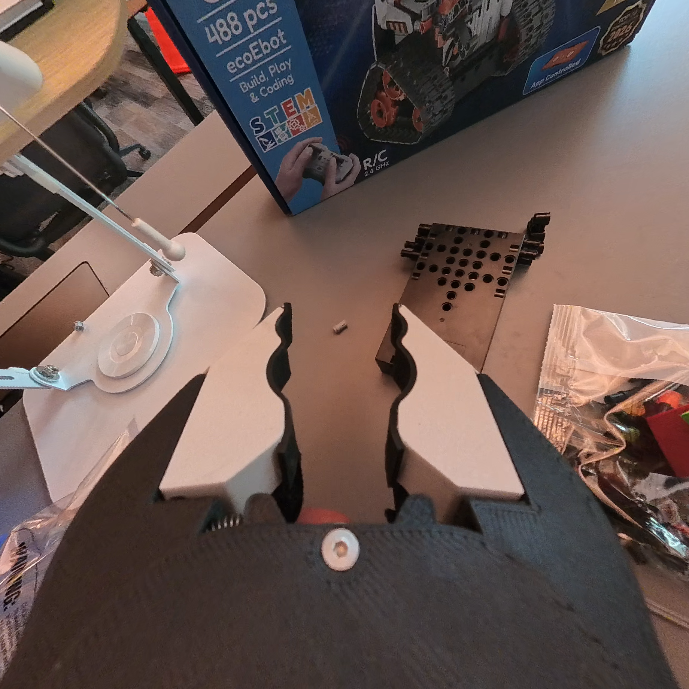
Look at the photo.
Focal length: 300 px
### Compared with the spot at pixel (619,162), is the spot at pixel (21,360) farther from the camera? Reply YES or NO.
YES.

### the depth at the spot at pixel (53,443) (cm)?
25.2 centimetres.

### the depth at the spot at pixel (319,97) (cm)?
20.0 centimetres.

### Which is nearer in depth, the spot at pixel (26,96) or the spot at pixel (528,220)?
The spot at pixel (26,96).

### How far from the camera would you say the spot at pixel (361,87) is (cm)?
20.3 centimetres.

